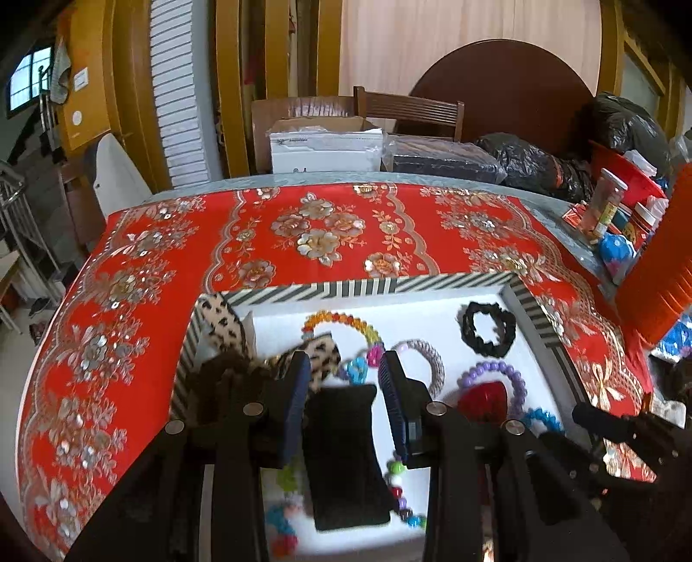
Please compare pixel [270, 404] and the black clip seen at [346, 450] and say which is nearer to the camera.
Pixel [270, 404] is nearer the lens.
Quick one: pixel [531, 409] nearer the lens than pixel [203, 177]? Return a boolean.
true
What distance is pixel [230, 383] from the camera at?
Its depth is about 16.5 centimetres.
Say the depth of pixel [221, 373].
About 16.7 centimetres from the camera.
